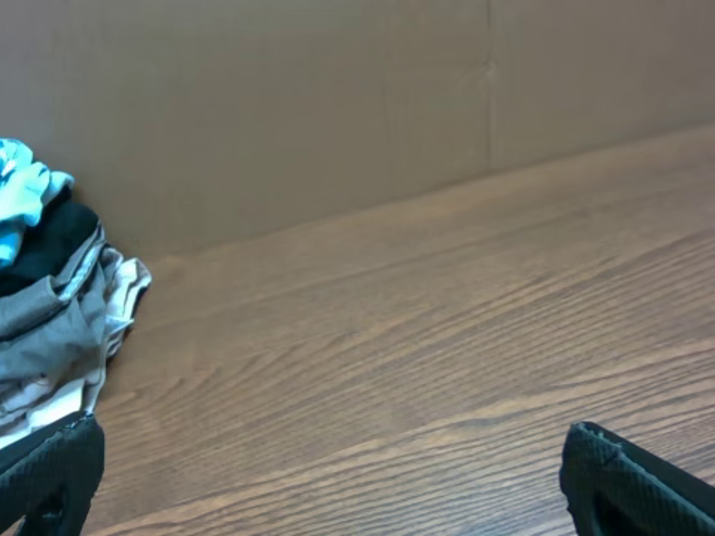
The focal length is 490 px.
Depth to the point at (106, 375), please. 40.6 centimetres.
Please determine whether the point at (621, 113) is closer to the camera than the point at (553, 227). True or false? False.
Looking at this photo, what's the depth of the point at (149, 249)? 58.9 centimetres.
